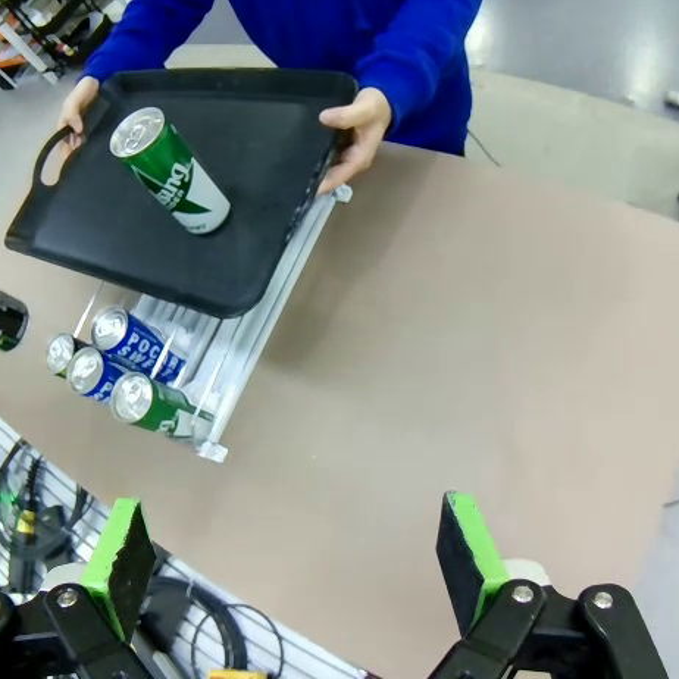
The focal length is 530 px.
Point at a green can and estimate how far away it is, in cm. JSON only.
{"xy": [144, 403], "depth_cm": 50.3}
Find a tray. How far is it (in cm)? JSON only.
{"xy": [249, 121], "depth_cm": 55.6}
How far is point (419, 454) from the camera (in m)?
0.54
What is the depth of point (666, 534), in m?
1.14
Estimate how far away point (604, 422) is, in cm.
48.5
